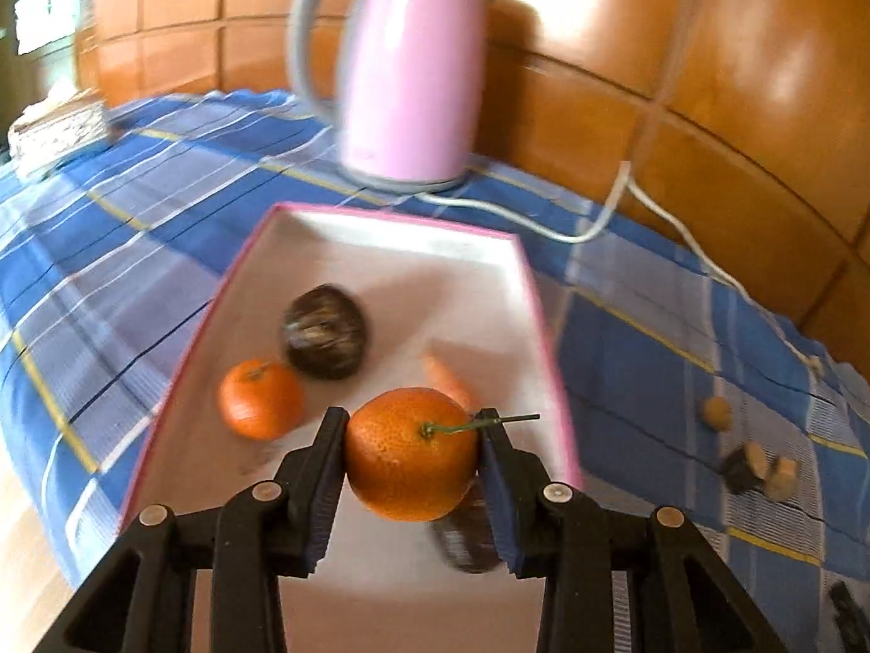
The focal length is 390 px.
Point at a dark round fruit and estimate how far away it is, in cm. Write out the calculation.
Pixel: (325, 332)
Endpoints: (318, 286), (332, 380)
Size in pixels = √((332 - 318)² + (380 - 286)²) = 95 px
Real size ≈ 4.9 cm
Depth = focal length × real size / size in pixels = 390 × 4.9 / 95 = 20.1 cm
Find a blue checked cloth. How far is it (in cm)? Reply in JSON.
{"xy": [161, 229], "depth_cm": 29.1}
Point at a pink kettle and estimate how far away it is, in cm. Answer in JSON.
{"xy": [413, 72], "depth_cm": 29.3}
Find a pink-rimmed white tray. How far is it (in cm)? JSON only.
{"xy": [388, 248], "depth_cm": 29.7}
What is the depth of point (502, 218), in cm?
36.3
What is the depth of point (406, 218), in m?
0.288
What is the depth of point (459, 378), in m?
0.202
